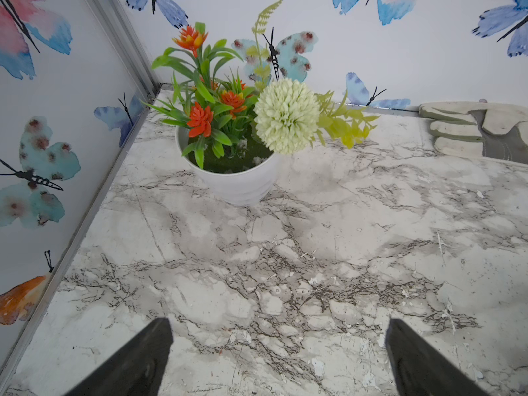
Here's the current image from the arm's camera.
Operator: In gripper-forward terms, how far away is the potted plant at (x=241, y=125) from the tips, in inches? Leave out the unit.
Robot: 6.8
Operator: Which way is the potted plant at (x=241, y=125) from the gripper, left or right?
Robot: left
